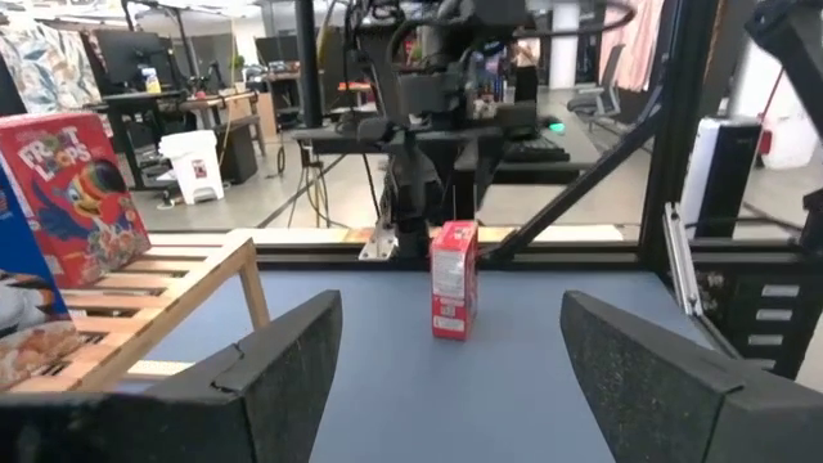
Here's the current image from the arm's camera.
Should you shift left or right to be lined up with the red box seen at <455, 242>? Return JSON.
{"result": "right"}
